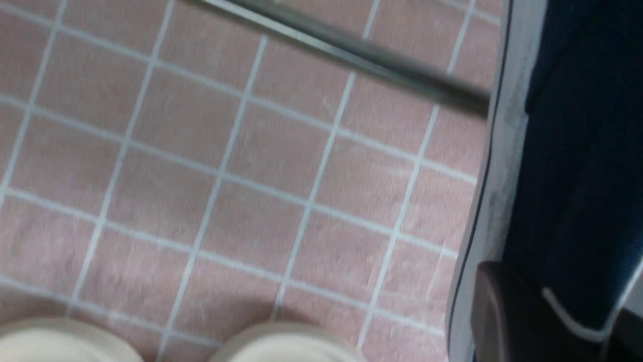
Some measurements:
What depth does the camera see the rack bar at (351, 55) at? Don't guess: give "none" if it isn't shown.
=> 9.4 in
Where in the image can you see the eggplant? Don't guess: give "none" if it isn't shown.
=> none
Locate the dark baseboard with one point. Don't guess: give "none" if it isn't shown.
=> none
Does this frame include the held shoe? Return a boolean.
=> true
